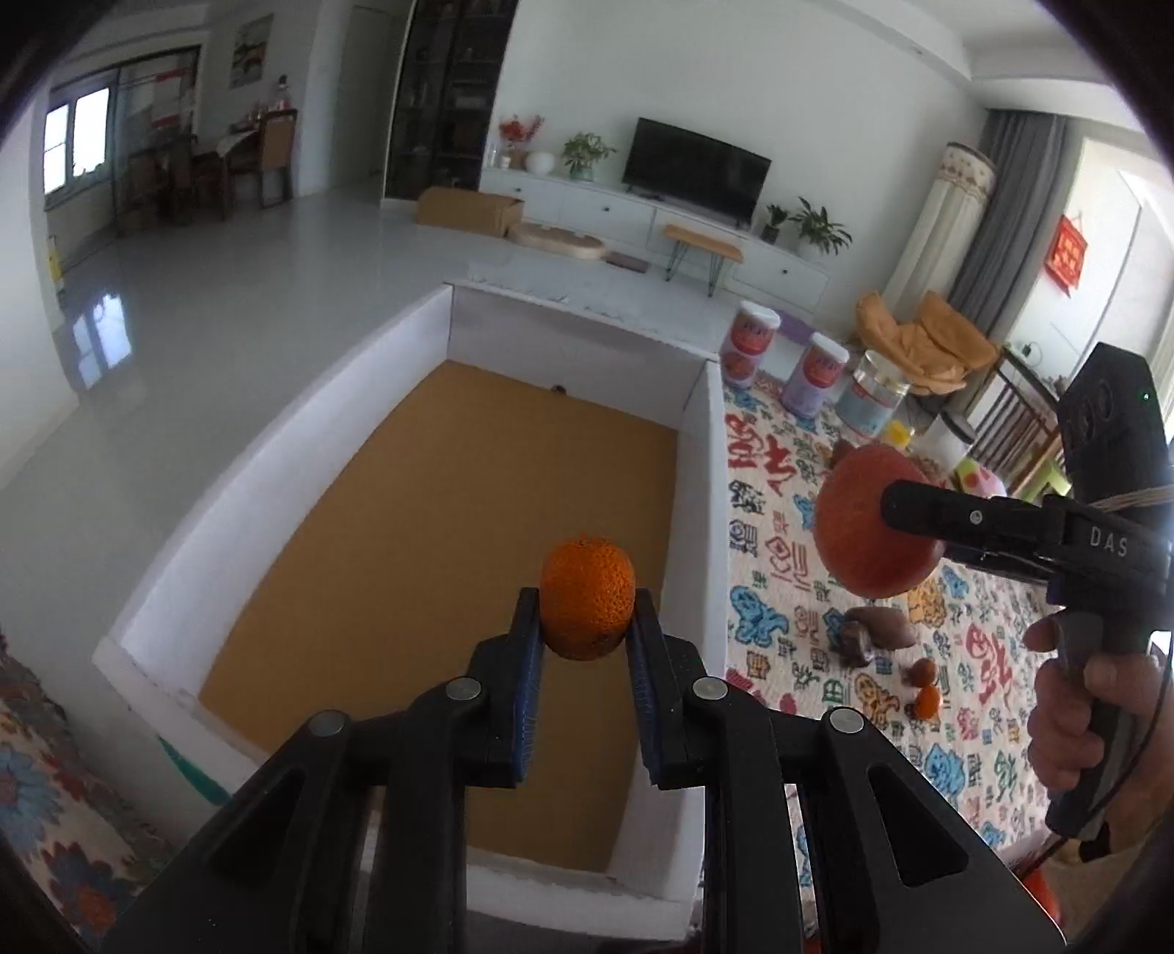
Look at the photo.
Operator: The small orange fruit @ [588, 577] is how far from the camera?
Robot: The small orange fruit @ [588, 577] has a depth from the camera of 11 centimeters.
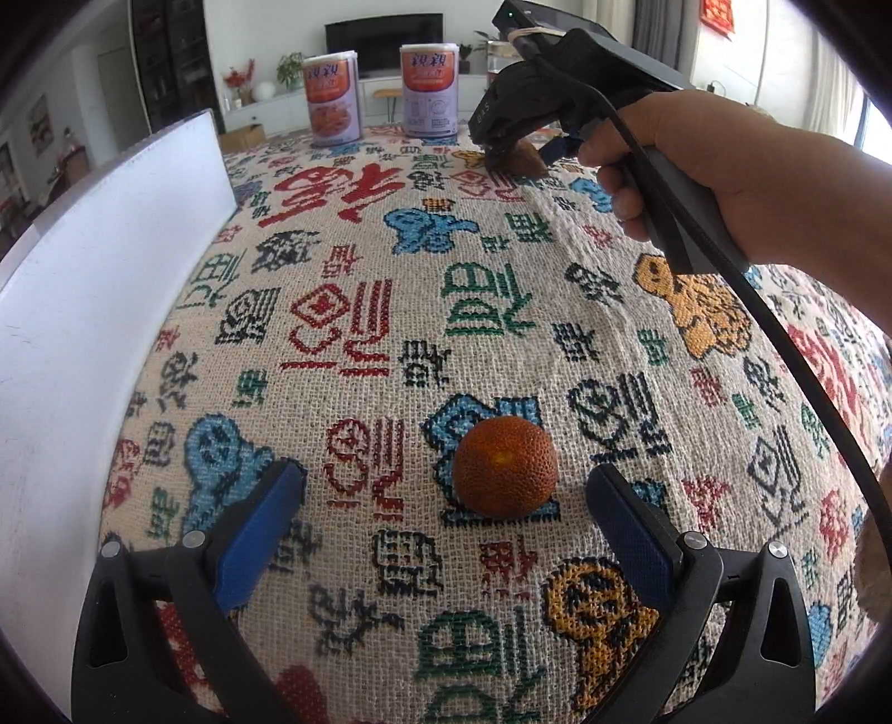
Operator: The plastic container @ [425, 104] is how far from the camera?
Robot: The plastic container @ [425, 104] has a depth from the camera of 30 centimeters.
